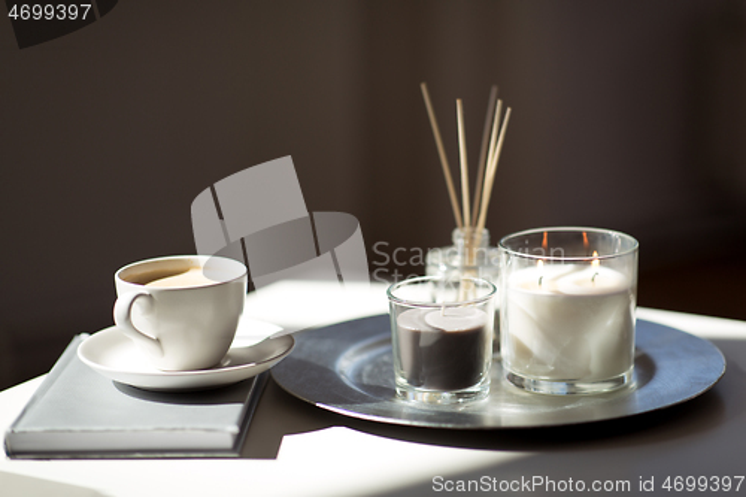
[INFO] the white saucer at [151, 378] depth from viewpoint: 79.3cm.
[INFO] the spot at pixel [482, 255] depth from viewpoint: 96.9cm.
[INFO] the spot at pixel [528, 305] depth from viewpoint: 82.5cm.
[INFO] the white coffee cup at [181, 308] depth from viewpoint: 79.7cm.
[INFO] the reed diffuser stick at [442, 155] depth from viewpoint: 97.6cm.
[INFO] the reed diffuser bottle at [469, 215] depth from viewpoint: 94.0cm.
